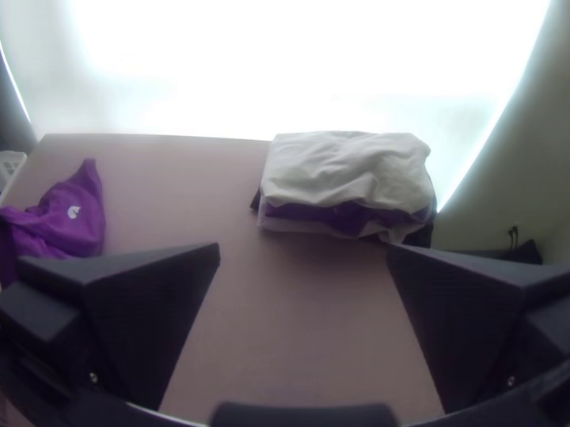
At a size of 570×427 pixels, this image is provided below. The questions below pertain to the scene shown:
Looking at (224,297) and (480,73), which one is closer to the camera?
(224,297)

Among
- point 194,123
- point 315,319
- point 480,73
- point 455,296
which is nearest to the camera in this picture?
point 455,296

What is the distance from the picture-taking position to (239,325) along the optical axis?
39.9 cm

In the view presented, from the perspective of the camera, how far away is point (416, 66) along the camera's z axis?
1.745ft

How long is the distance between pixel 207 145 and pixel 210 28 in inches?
11.37

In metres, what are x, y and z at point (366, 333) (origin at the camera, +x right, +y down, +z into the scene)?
(0.125, 0.194, 0.389)

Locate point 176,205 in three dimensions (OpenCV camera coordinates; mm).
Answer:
(-222, -13, 526)

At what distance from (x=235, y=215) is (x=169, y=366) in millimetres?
449

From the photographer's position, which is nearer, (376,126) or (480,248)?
(376,126)

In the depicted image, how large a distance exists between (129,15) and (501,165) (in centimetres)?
127.1

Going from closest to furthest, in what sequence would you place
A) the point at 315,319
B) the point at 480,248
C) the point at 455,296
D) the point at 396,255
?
the point at 455,296, the point at 396,255, the point at 315,319, the point at 480,248

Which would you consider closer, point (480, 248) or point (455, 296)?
point (455, 296)

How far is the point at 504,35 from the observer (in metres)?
0.389

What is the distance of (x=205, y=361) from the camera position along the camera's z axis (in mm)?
363

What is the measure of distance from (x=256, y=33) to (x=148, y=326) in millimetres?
637

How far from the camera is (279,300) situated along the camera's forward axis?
424 mm

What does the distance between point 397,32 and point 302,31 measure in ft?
0.719

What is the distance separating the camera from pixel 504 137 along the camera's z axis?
641mm

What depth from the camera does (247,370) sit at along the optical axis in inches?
14.13

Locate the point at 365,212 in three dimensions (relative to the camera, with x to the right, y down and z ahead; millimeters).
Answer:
(129, -1, 425)

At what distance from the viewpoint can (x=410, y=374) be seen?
343 millimetres

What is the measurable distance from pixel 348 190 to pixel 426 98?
0.431 metres

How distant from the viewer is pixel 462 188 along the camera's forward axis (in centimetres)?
86.4
